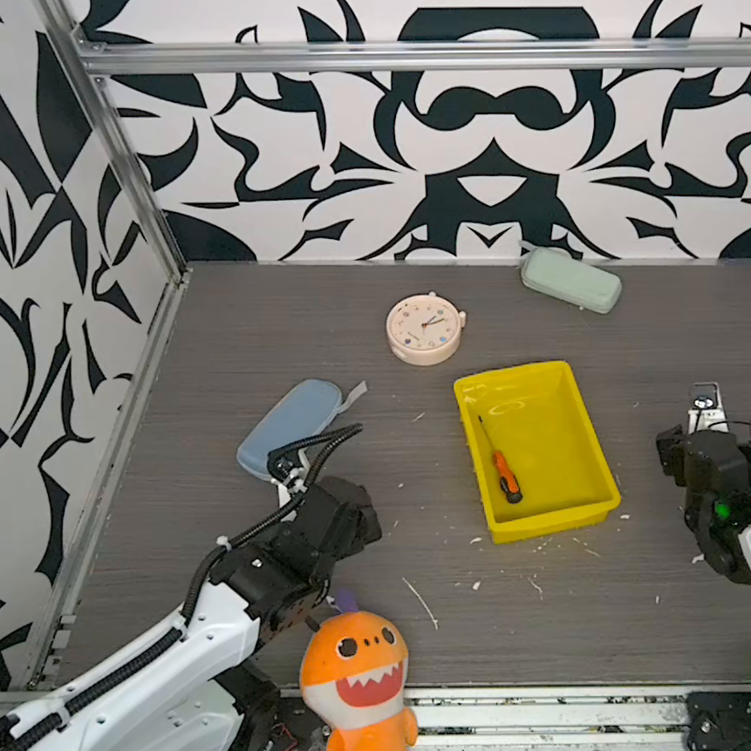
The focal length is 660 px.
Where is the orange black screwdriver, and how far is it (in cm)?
(512, 489), 92.4 cm
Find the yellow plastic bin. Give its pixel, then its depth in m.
(538, 418), 1.004 m
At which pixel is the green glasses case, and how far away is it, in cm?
(599, 290), 116.4 cm
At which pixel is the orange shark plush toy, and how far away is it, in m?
(353, 665), 0.722 m
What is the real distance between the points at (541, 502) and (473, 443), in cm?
12.9
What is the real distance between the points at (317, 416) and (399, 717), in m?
0.433
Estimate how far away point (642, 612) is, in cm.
84.5
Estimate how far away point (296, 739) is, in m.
0.737
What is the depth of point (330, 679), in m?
0.709
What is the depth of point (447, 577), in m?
0.873
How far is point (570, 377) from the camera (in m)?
0.985
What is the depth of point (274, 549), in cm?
65.2
